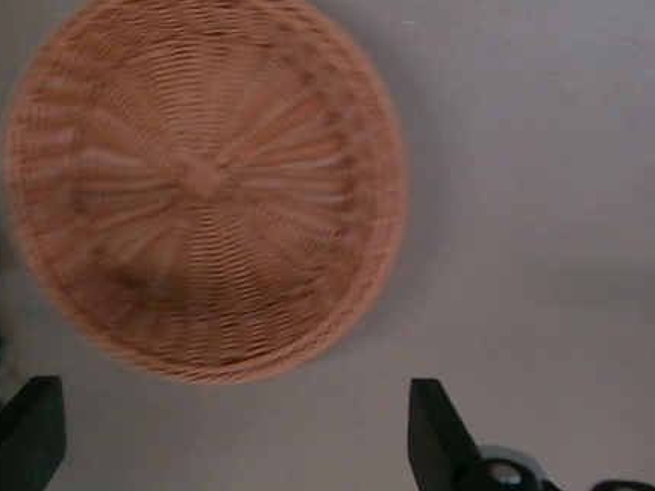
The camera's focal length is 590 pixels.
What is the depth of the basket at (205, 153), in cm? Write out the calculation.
Actual size: about 29.0 cm
Opposite edges: (5, 177), (405, 177)
Apparent size = 405 - 5 = 400 px
Depth = focal length * actual size / apparent size = 590 * 29.0 / 400 = 42.8 cm
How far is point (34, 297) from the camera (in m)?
0.510
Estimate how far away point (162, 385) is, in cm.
50.8
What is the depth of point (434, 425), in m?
0.122
